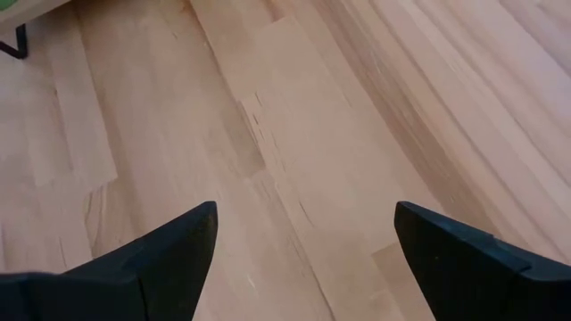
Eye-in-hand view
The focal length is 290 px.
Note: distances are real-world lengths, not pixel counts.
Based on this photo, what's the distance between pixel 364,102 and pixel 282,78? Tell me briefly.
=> The distance from pixel 364,102 to pixel 282,78 is 8.1 centimeters.
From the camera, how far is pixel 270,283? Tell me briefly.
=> Looking through the camera, pixel 270,283 is about 23.4 centimeters away.
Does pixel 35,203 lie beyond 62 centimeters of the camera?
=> no
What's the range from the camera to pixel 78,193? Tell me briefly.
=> The z-distance from the camera to pixel 78,193 is 28.9 centimeters.
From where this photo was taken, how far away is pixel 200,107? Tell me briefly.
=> Pixel 200,107 appears at a camera distance of 28.9 centimeters.
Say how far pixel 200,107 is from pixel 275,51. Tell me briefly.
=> From pixel 200,107 to pixel 275,51 it is 9.4 centimeters.
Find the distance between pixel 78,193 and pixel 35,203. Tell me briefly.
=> The estimated distance from pixel 35,203 to pixel 78,193 is 5.2 centimeters.
